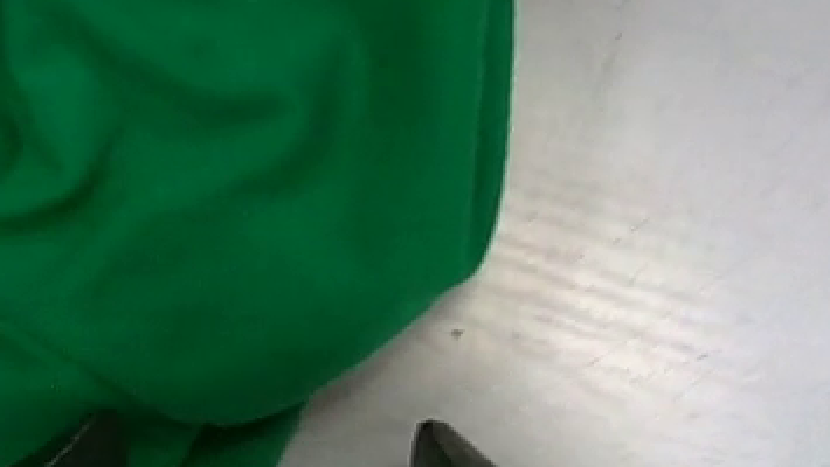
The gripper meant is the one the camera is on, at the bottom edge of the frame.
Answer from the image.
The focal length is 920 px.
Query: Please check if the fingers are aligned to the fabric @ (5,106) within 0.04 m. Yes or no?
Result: No
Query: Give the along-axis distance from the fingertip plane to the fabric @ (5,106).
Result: About 3.3 cm
